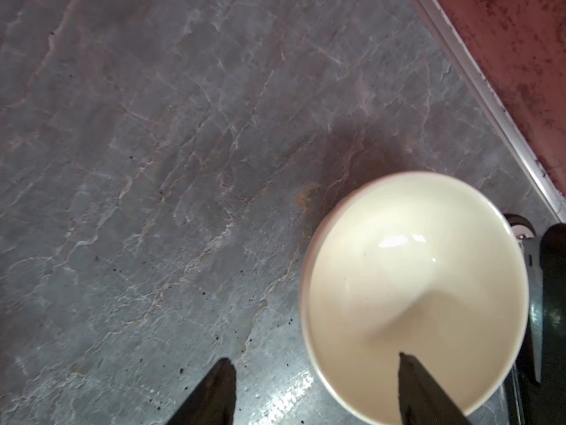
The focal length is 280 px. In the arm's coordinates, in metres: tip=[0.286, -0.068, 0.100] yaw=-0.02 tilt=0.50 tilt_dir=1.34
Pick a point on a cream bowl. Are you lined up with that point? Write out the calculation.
Cream bowl: at (413, 275)
Going straight down, the gripper lands at: (304, 332)
Gap right in the image ≈ 0.075 m
Gap up in the image ≈ 0.016 m
Image right, in the arm's axes = (cos(yaw), sin(yaw)) = (cos(-0.02), sin(-0.02)) = (1.000, -0.020)
Image up, in the arm's axes = (-sin(yaw), cos(yaw)) = (0.020, 1.000)
Move = gap right × image right + gap up × image up = 0.075 × (1.000, -0.020) + 0.016 × (0.020, 1.000) = (0.075, 0.015) m
Target = tip + move = (0.286, -0.068) + (0.075, 0.015) = (0.361, -0.053) m
Length of the move = √(0.075² + 0.015²) = 0.076 m
Lined up (within 0.02 m)? 0.076 ≥ 0.02, so no
